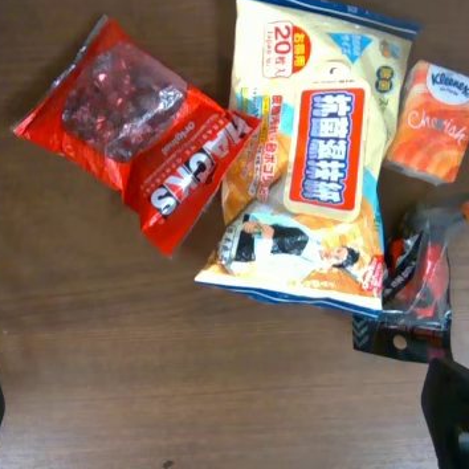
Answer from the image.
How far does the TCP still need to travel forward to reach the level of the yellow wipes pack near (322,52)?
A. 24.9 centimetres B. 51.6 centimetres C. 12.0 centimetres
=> A
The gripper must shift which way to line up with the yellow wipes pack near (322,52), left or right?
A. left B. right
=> B
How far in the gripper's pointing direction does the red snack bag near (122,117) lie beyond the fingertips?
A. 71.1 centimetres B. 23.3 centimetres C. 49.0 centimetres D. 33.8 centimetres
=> B
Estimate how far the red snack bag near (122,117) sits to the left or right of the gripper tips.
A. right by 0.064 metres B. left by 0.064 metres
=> B
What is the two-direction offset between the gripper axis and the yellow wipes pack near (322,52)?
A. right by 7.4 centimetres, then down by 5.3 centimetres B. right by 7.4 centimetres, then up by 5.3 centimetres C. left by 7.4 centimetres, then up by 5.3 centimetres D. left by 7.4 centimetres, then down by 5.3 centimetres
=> B
